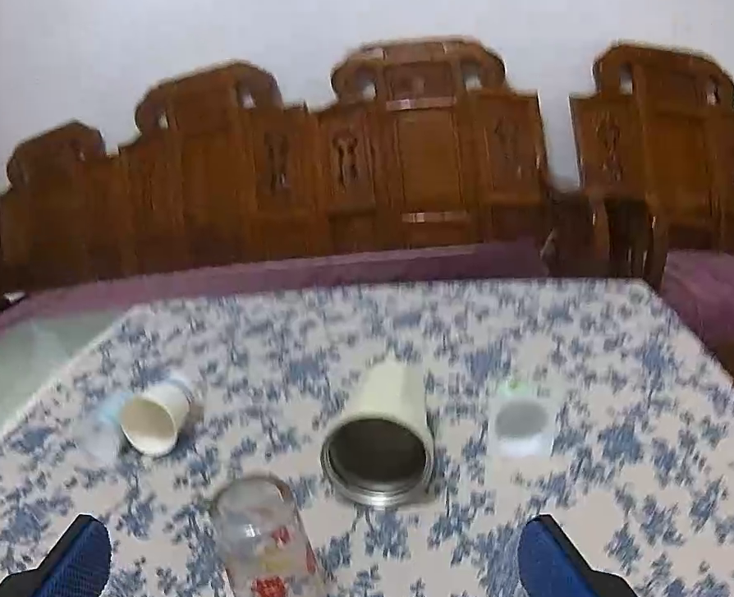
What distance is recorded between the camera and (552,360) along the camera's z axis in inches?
23.83

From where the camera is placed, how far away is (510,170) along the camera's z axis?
1.440m

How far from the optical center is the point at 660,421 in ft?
1.518

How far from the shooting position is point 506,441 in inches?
17.33

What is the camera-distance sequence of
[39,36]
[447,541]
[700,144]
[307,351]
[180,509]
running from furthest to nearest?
1. [39,36]
2. [700,144]
3. [307,351]
4. [180,509]
5. [447,541]

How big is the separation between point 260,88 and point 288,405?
1.275m

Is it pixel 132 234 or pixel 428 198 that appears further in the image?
pixel 132 234

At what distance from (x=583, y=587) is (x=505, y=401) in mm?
369

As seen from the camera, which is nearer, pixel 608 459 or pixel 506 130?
pixel 608 459

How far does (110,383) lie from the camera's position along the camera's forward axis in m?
0.660

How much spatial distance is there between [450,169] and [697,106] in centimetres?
86.9

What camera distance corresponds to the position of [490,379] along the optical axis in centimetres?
57.6

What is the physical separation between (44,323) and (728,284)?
1647 millimetres

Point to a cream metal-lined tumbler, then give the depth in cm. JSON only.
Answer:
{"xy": [385, 440], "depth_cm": 41.9}

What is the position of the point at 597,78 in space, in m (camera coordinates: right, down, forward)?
(0.721, -0.706, 1.359)

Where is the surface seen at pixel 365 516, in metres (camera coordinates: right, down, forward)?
(0.001, 0.179, 0.391)

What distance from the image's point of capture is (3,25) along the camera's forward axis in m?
1.526

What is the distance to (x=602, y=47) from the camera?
1.334 m
